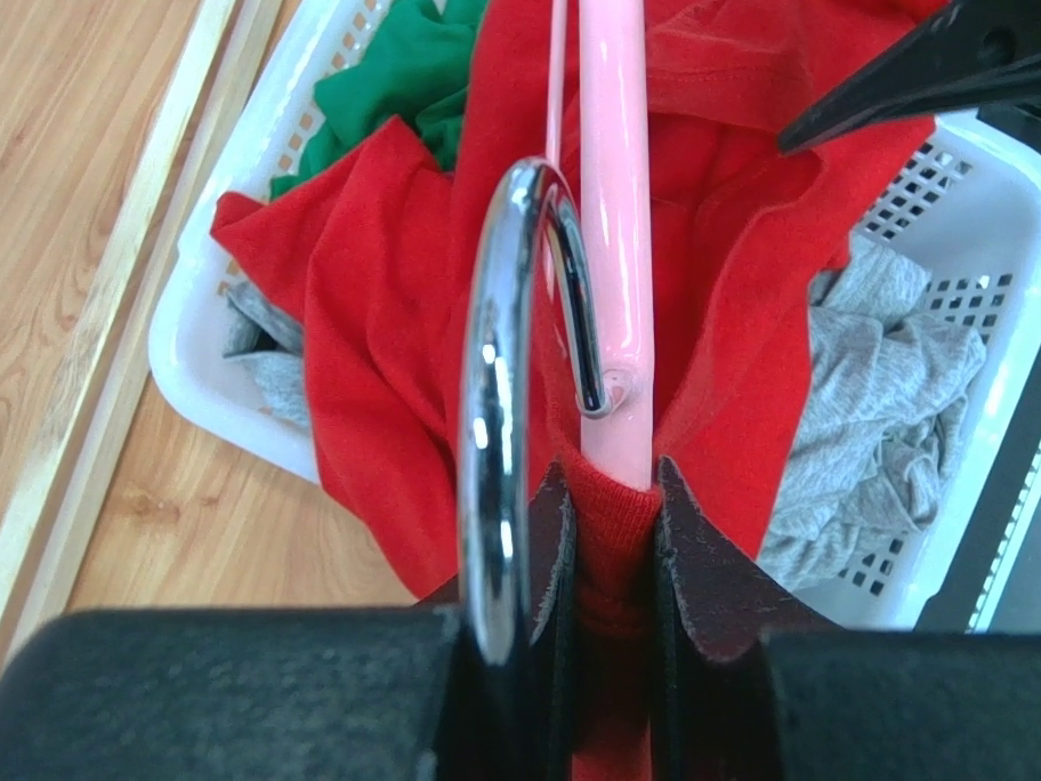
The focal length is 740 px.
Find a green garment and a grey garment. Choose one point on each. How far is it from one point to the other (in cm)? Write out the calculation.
Green garment: pixel (408, 82), depth ≈ 30.6 cm
Grey garment: pixel (894, 360), depth ≈ 31.3 cm
Gap across the image ≈ 23.4 cm
Depth gap = 31.3 - 30.6 = 0.7 cm
Distance = √(gap across the image² + depth gap²) = √(23.4² + 0.7²) = 23.4 cm
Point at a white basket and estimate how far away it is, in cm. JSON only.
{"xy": [970, 214], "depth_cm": 36.3}
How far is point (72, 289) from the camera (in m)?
0.405
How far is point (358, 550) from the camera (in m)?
0.404
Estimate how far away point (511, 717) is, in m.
0.052
